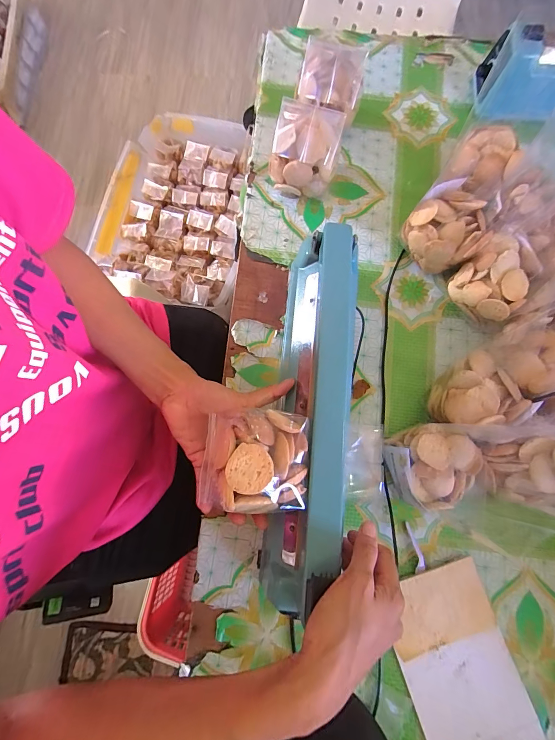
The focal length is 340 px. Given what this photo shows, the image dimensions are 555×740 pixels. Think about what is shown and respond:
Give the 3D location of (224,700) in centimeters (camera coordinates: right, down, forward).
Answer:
(-3.4, 21.1, 21.4)

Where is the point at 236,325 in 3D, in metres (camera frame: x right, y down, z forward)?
(-0.053, -0.058, 0.440)

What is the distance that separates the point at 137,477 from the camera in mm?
416

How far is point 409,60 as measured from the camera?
0.527 metres

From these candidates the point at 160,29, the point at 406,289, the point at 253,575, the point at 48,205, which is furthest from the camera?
the point at 160,29

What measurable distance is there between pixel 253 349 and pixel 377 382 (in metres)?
0.166

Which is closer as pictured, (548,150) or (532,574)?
(532,574)

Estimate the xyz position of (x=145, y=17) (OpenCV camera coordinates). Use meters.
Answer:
(-0.565, -1.512, 1.442)

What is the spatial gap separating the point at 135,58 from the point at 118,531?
193.0 cm

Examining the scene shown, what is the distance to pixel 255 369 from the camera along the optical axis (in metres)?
0.431

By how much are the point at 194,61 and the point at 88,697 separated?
192.2 centimetres

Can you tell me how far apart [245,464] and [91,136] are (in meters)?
1.636

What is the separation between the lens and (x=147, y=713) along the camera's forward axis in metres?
0.216

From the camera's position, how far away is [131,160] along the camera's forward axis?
3.534ft

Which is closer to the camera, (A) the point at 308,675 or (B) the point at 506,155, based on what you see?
(A) the point at 308,675

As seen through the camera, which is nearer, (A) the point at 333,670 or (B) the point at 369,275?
(A) the point at 333,670

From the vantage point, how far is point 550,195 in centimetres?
37.6

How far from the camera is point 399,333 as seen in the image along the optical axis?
17.63 inches

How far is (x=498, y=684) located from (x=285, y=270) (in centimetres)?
53.4

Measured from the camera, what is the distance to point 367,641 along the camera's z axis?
0.750ft

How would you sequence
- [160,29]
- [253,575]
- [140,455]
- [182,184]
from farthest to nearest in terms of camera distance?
[160,29] > [182,184] > [140,455] > [253,575]

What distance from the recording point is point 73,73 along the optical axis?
1351 millimetres

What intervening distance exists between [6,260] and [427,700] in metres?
0.563
